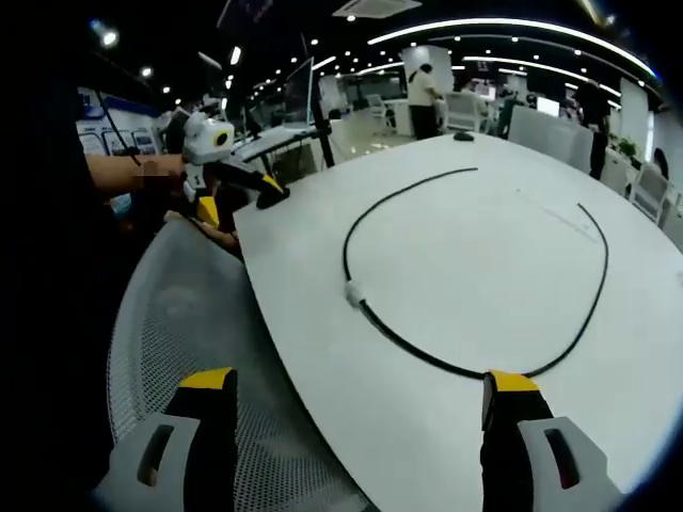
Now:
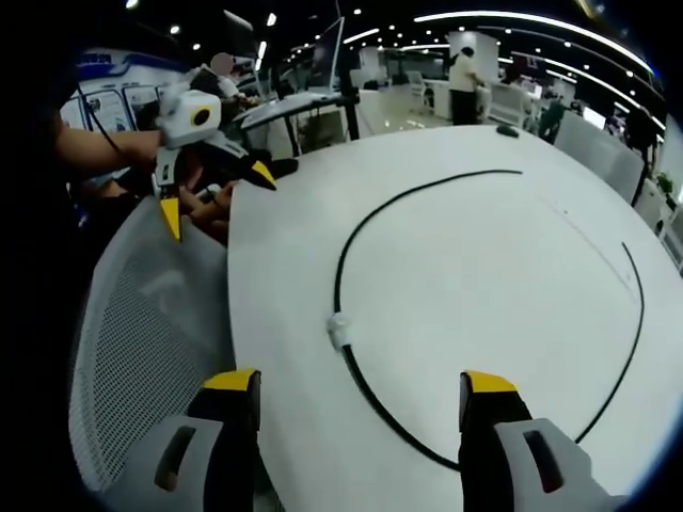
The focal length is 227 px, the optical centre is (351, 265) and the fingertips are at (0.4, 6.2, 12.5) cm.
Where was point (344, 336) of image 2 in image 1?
[359, 294]
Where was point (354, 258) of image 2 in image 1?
[354, 247]
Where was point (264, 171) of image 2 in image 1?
[272, 182]
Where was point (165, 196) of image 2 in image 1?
[202, 196]
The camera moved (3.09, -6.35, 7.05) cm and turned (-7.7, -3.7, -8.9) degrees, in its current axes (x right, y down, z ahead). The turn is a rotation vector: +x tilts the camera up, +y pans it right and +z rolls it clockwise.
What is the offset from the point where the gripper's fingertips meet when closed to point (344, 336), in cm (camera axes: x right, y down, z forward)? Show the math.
Same point in image 1: (359, 294)
Lens distortion: small
Corrected for the turn = (359, 294) rotated by (7.7, 3.7, 8.9) degrees = (371, 266)
Parallax in y = 266 − 336 = -70 px
Pixels from centre = 266 − 265 = 1 px
Depth = (focal length × move down − pixels from centre × move ahead) ÷ parallax = (227 × (-6.35) − 1 × 7.05) ÷ (-70) = (-1441.45 − 7.05) ÷ (-70) = -1448.5 ÷ (-70) = 20.7 cm
Right of the camera ≈ -0.6 cm
Down from the camera ≈ 6.7 cm
Offset = (right, down, depth) − fingertips = (-0.6, 6.7, 20.7) − (0.4, 6.2, 12.5) = (-1.0, 0.5, 8.2) cm
Would closing now pinch that exact spot? no
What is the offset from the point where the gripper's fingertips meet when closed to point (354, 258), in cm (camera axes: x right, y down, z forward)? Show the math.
Same point in image 1: (354, 247)
Lens distortion: small
Corrected for the turn = (354, 247) rotated by (7.7, 3.7, 8.9) degrees = (374, 218)
Parallax in y = 218 − 258 = -40 px
Pixels from centre = 218 − 265 = -47 px
Depth = (focal length × move down − pixels from centre × move ahead) ÷ parallax = (227 × (-6.35) − (-47) × 7.05) ÷ (-40) = (-1441.45 − (-331.35)) ÷ (-40) = -1110.1 ÷ (-40) = 27.8 cm
Right of the camera = (x − centre x) × depth ÷ focal length = (354 − 351) × 27.8 ÷ 227 = 0.4 cm
Down from the camera = (y − centre y) × depth ÷ focal length = (258 − 265) × 27.8 ÷ 227 = -0.9 cm
Offset = (right, down, depth) − fingertips = (0.4, -0.9, 27.8) − (0.4, 6.2, 12.5) = (0.0, -7.1, 15.3) cm
Would closing now pinch that exact spot? no
